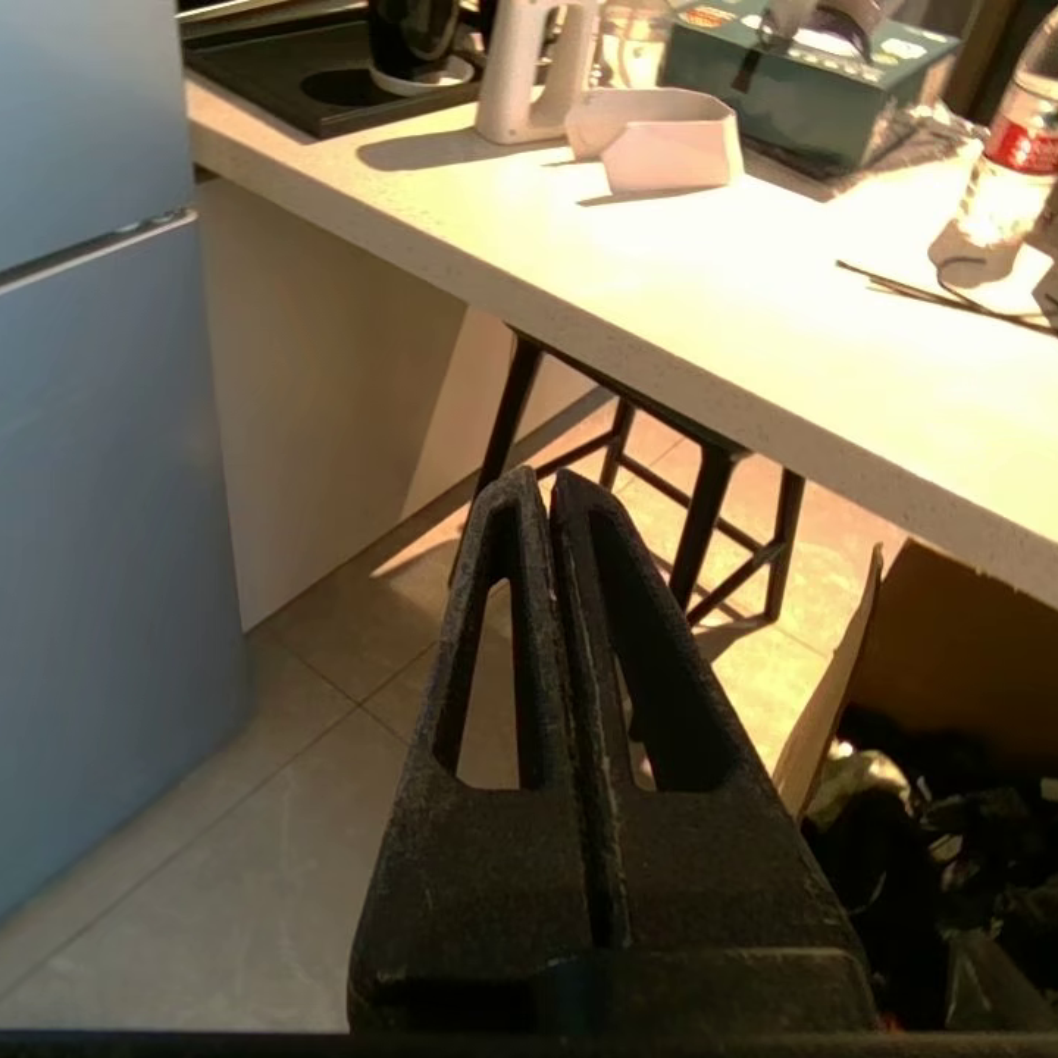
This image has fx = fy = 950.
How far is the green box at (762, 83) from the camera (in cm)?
83.3
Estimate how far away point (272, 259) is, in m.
1.01
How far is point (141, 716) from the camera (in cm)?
111.3
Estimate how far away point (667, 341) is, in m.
0.62
